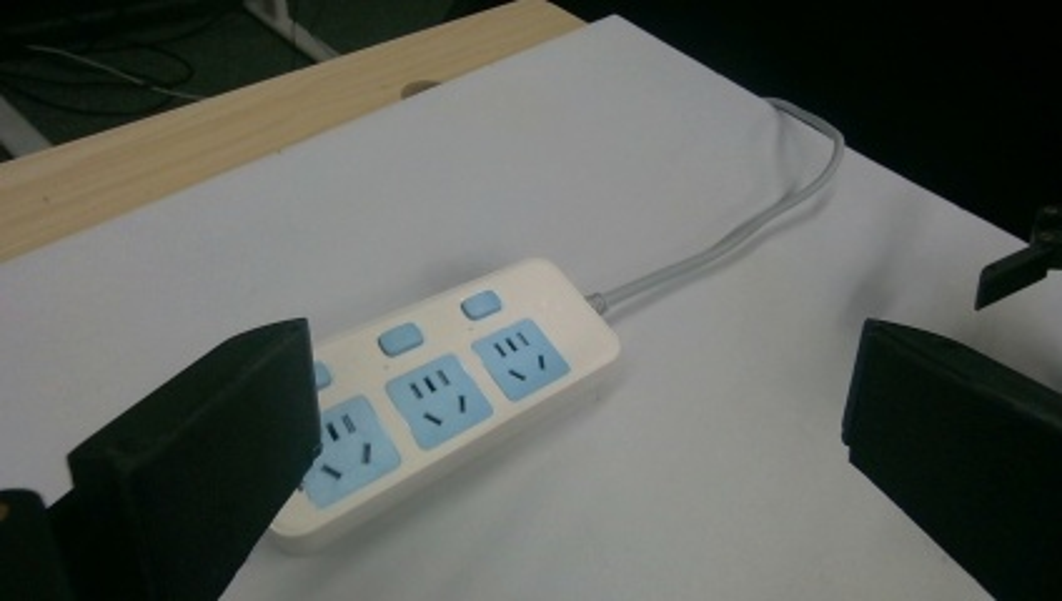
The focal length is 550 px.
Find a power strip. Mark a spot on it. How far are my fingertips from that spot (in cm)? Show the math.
Where the fingertips would meet: pixel (577, 336), depth ≈ 11.4 cm
Power strip: pixel (437, 381), depth ≈ 22.9 cm
Ahead = object depth - fingertip depth = 22.9 - 11.4 = 11.5 cm
Right of the fingertips ≈ -4.9 cm
Down from the fingertips ≈ 2.7 cm
Straight-line distance = √(ahead² + right² + down²) = √(11.5² + (-4.9)² + 2.7²) = 12.8 cm
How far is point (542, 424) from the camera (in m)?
0.260
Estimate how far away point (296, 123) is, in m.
0.391
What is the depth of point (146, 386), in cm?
23.2
